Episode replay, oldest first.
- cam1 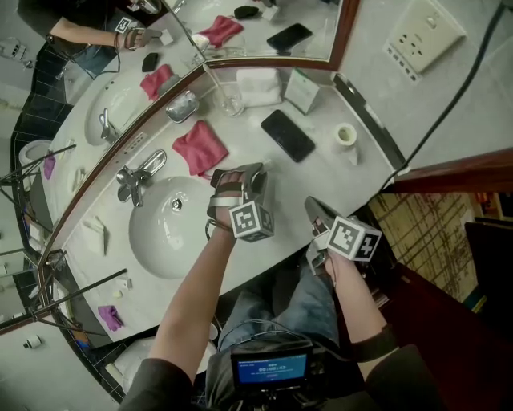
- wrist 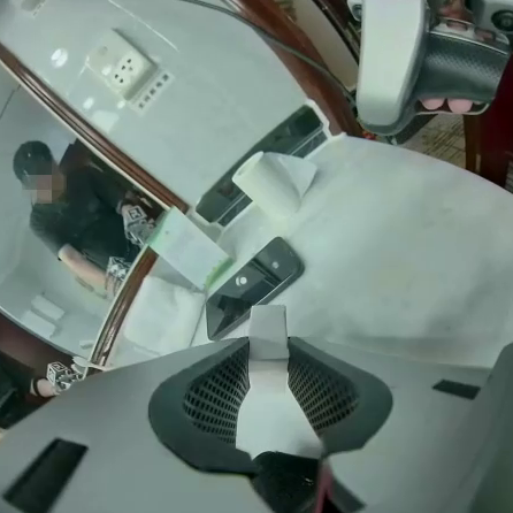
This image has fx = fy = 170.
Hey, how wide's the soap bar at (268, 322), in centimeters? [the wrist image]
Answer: 2.6 centimeters
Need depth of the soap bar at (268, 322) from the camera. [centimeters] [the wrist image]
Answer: 11.5 centimeters
